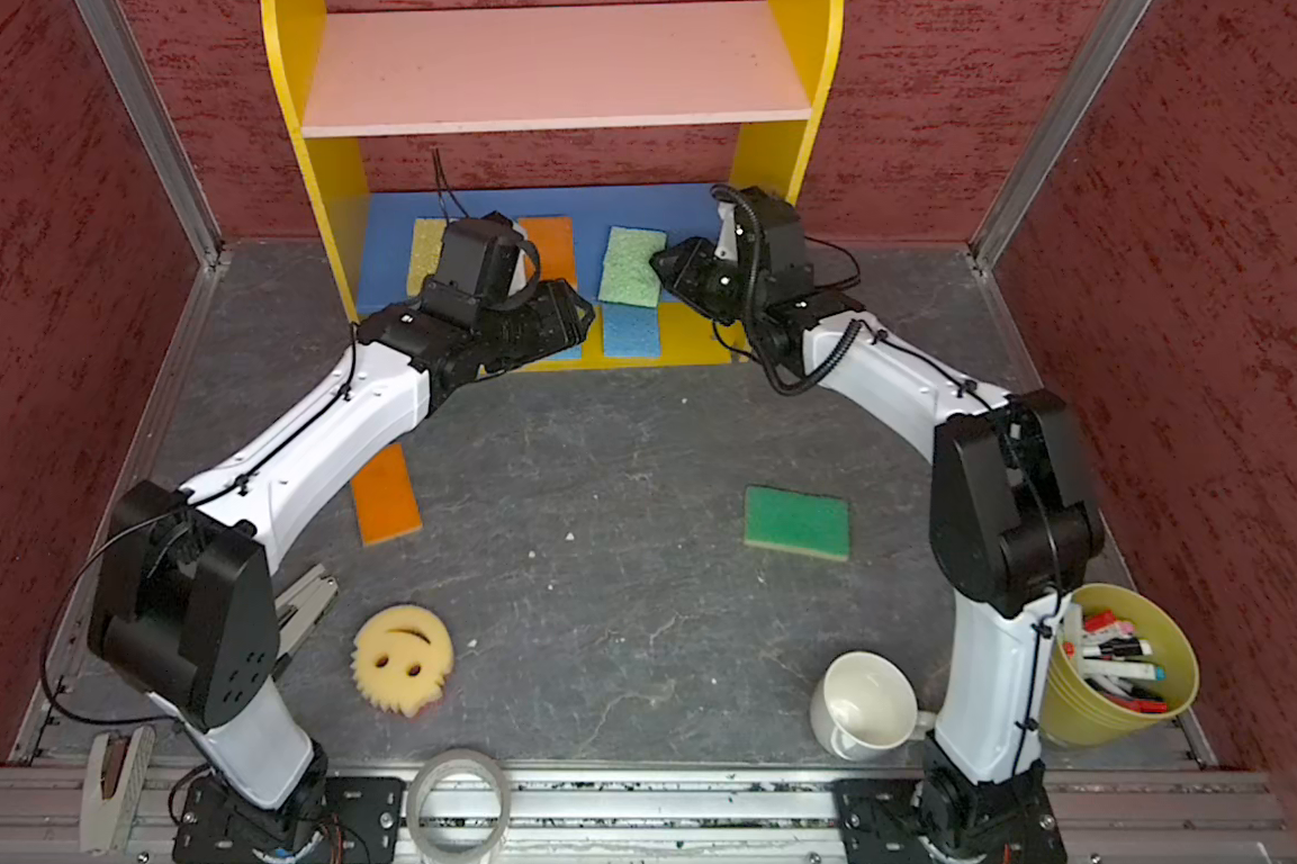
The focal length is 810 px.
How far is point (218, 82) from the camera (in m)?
1.066
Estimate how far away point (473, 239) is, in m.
0.648
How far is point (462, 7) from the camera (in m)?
0.963
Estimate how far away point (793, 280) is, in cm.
77.2
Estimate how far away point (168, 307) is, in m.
1.176
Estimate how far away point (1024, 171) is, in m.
1.142
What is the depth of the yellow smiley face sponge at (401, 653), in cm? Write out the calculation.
Physical size ≈ 11.0 cm
Opposite edges: (363, 615), (439, 691)
Size in the image = √((439 - 363)² + (691 - 615)²) = 107 px
Distance = focal length × physical size / size in the image = 810 × 11.0 / 107 = 83.3 cm
